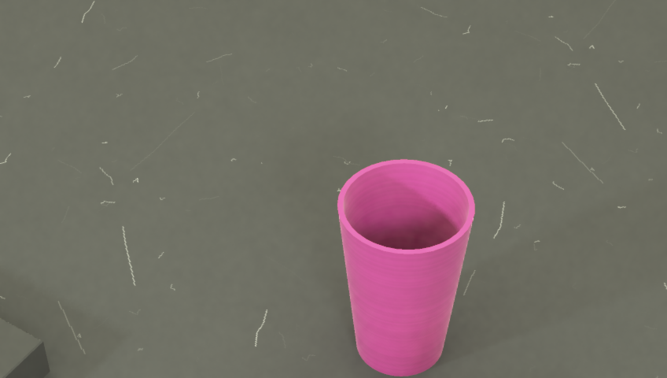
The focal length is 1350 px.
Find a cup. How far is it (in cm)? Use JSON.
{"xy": [403, 280], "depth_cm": 69.4}
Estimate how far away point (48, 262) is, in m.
0.826
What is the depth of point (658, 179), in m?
0.880
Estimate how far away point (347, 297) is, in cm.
80.4
